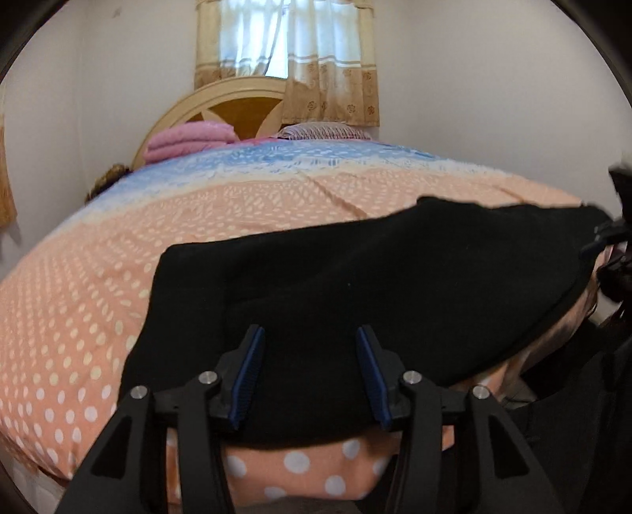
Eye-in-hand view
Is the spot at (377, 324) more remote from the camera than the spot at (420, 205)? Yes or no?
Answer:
no
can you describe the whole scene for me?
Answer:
this is a bedroom with plain white walls and a bed covered in a peach sheet with white dots that turns blue toward the headboard. a piece of black fabric is spread out at the near edge of the bed, with two black gripper fingers with blue pads in front of it. behind the bed there's a rounded wooden headboard and a bright window with cream and tan curtains.
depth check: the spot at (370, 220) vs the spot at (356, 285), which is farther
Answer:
the spot at (370, 220)
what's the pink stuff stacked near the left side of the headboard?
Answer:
it looks like a folded pink blanket or some pink bedding.
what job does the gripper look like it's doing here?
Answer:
handling or folding a garment
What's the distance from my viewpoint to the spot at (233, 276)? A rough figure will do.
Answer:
6 inches
